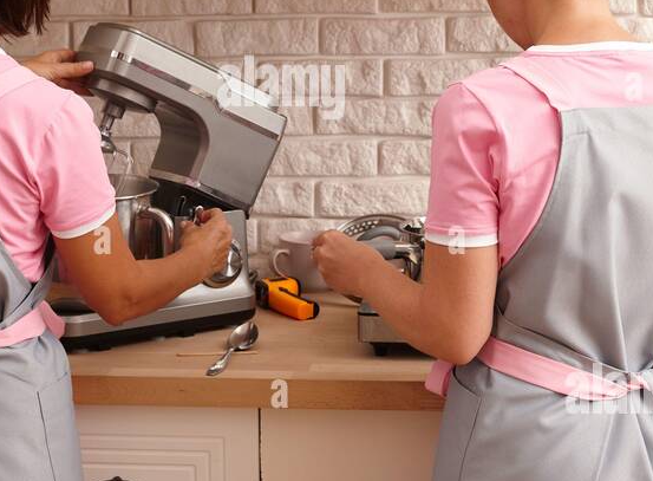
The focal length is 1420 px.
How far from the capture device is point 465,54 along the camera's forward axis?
8.39ft

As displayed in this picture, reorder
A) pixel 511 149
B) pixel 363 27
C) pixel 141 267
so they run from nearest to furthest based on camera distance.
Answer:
pixel 511 149 → pixel 141 267 → pixel 363 27

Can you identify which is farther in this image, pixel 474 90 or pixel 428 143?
pixel 428 143

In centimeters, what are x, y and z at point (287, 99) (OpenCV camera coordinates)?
(-7, -26, 259)

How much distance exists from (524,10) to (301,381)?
2.07ft

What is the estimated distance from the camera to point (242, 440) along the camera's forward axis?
6.75ft

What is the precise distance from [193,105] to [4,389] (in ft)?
1.75

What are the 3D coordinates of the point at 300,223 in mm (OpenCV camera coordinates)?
(-48, -31, 2623)

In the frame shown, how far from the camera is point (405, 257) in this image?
7.34 feet

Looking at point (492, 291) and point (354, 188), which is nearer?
point (492, 291)

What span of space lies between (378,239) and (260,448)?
1.37 ft

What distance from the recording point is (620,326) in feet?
5.53

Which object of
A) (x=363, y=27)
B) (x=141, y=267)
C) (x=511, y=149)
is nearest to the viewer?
(x=511, y=149)

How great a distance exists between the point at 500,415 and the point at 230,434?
48 cm

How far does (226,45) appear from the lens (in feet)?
8.42

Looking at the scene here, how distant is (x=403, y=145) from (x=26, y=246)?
0.99 meters

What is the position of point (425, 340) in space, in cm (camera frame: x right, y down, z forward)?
(12, 12, 175)

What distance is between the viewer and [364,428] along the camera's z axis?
2047mm

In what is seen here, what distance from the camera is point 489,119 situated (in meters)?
1.61

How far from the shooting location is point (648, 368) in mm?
1739

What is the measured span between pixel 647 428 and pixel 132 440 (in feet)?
2.46

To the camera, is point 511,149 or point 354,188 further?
point 354,188

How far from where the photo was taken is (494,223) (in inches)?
65.0
